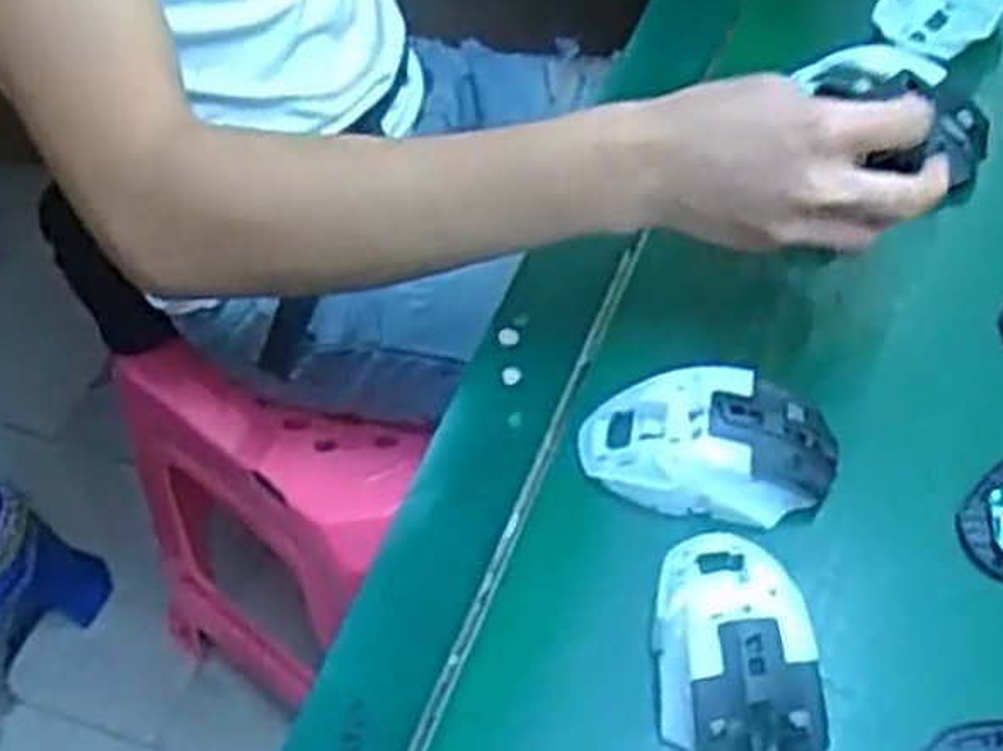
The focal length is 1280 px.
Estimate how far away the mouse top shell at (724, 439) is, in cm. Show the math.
Endpoints: (580, 428), (837, 471)
True span ~ 12.0 cm
Span in the image = sqrt((837 - 580)**2 + (471 - 428)**2) = 261 px
Distance from the camera = focal length * true span / span in the image = 1280 * 12.0 / 261 = 58.9 cm
